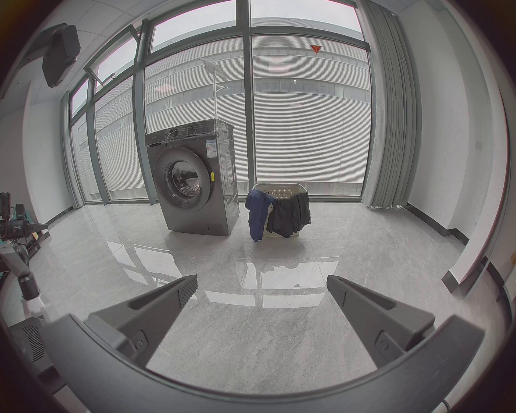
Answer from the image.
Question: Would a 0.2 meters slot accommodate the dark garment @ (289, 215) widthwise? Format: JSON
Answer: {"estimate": false}

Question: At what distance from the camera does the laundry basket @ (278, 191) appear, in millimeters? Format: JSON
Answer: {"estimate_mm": 1144}

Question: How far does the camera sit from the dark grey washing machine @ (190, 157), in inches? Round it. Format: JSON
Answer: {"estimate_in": 31}

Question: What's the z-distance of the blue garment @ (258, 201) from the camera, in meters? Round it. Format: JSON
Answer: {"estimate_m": 0.88}

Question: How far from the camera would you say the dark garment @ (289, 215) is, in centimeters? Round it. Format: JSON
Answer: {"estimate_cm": 91}

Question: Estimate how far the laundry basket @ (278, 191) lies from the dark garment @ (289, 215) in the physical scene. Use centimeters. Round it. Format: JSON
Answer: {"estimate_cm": 30}

